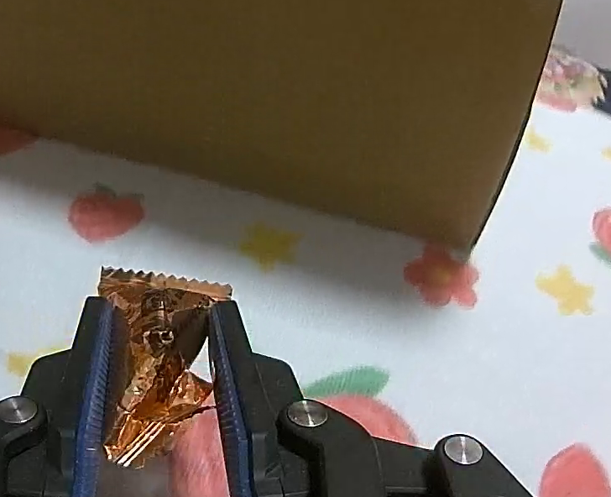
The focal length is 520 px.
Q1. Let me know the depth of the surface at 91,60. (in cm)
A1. ~20.6 cm.

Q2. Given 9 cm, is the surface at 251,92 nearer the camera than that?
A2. No.

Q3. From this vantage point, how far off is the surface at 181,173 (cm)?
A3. ~24.3 cm.

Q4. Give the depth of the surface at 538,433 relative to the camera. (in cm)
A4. ~17.1 cm.

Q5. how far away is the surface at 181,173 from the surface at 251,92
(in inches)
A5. ~2.5 in.

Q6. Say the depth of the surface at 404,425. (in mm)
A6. ~169 mm.

